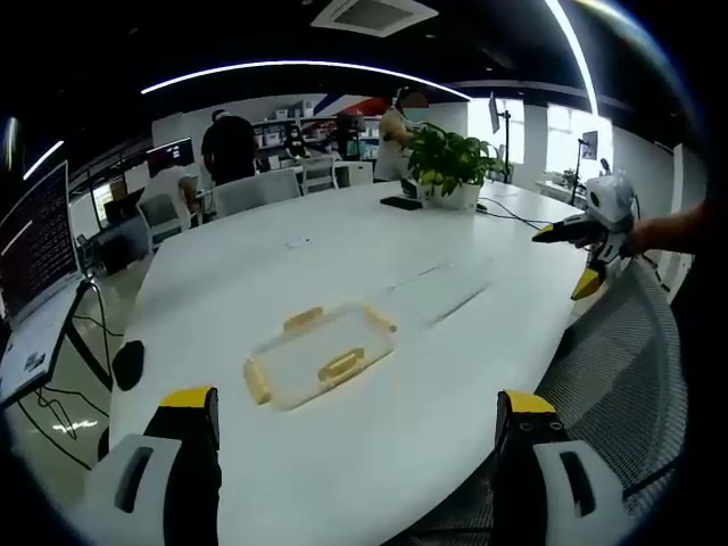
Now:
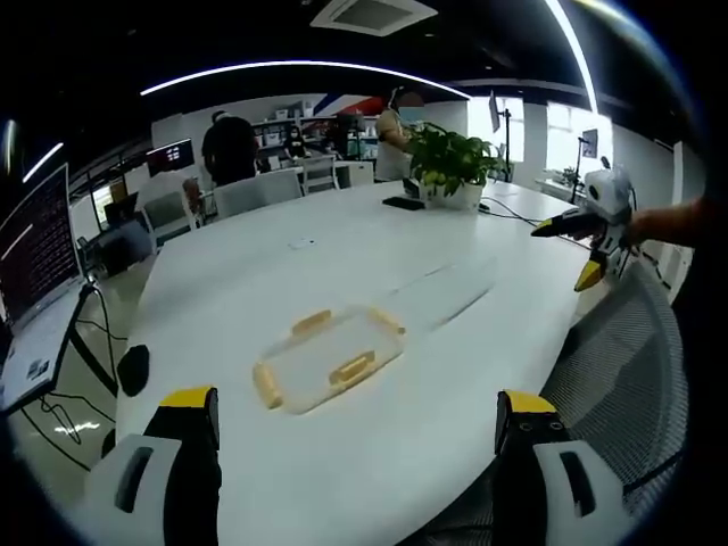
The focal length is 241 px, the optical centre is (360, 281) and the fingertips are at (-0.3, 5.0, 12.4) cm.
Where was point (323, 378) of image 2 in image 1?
[313, 374]
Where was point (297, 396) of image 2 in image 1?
[287, 392]
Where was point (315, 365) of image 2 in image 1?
[305, 361]
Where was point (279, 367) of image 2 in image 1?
[269, 363]
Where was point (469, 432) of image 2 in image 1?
[468, 432]
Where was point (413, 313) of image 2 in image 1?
[406, 311]
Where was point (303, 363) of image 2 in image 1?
[293, 359]
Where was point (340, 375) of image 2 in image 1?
[328, 372]
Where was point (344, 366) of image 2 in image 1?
[332, 363]
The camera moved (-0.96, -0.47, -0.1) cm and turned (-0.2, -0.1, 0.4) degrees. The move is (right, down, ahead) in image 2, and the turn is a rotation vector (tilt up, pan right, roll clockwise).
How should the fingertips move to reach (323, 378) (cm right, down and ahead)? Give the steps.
Match in image 1: (313, 374)
Lens distortion: small
Corrected for the turn = (313, 374) rotated by (0.2, 0.1, -0.4) degrees = (314, 373)
Parallax in x = 314 - 323 = -9 px, too small to triangulate
Depth by eye ~ 26.7 cm
Right of the camera ~ -4.3 cm
Down from the camera ~ 11.4 cm
From the fingertips = (right, down, depth) - fingertips = (-4.3, 11.4, 26.7) - (-0.3, 5.0, 12.4) = (-4.0, 6.4, 14.3) cm
Would the fingertips close on that exact spot? no
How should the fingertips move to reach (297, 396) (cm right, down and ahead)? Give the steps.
Match in image 1: (287, 392)
Lens distortion: too large to triangulate
Depth by eye ~ 24.5 cm
Right of the camera ~ -7.1 cm
Down from the camera ~ 13.0 cm
From the fingertips = (right, down, depth) - fingertips = (-7.1, 13.0, 24.5) - (-0.3, 5.0, 12.4) = (-6.8, 8.0, 12.1) cm
Would the fingertips close on that exact spot? no
